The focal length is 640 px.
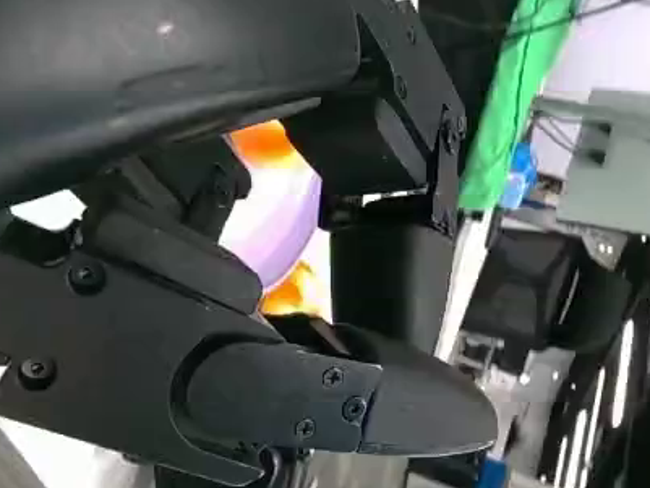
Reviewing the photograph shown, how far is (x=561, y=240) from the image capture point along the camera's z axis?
204.3 cm

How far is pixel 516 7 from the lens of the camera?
2.797ft

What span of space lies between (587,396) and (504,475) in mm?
987

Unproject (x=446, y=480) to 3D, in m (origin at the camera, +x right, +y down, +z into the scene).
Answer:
(1.015, 1.985, 5.248)

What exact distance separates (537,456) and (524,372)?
0.725m

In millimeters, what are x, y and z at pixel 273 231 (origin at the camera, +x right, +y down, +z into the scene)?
(-35, -9, 442)

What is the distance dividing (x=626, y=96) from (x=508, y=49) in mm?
946

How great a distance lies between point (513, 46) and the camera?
89.0 cm

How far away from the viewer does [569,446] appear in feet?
17.087

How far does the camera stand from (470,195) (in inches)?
42.53

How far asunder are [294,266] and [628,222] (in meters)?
1.112

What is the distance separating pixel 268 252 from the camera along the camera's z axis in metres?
0.436

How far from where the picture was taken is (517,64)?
0.919 m

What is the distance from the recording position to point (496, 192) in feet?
3.629

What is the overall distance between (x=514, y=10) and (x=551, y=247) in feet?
4.392

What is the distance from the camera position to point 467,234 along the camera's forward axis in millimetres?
1224

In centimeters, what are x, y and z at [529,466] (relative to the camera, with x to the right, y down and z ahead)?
(173.4, 189.8, 529.3)
